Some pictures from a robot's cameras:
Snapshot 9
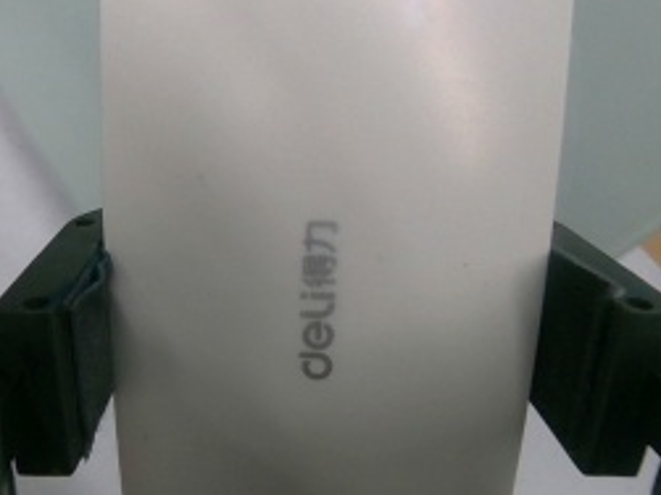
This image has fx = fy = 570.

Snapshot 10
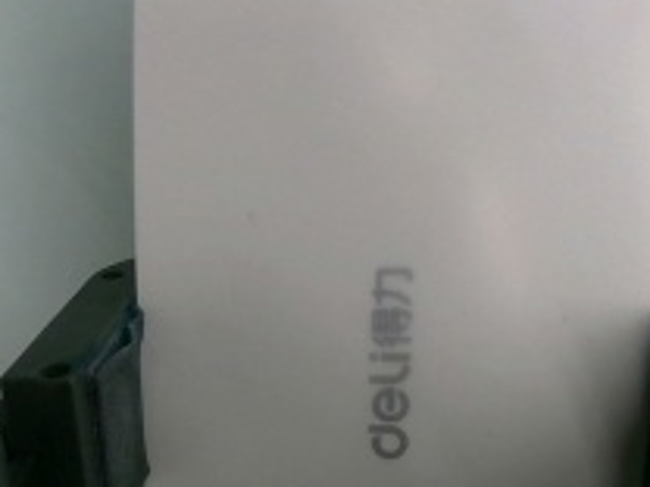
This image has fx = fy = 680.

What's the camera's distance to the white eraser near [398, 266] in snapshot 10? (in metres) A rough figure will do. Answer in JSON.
{"answer_m": 0.08}
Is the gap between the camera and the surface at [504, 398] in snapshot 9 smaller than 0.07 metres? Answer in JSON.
{"answer": false}
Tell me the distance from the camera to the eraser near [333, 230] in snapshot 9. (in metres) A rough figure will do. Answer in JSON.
{"answer_m": 0.08}
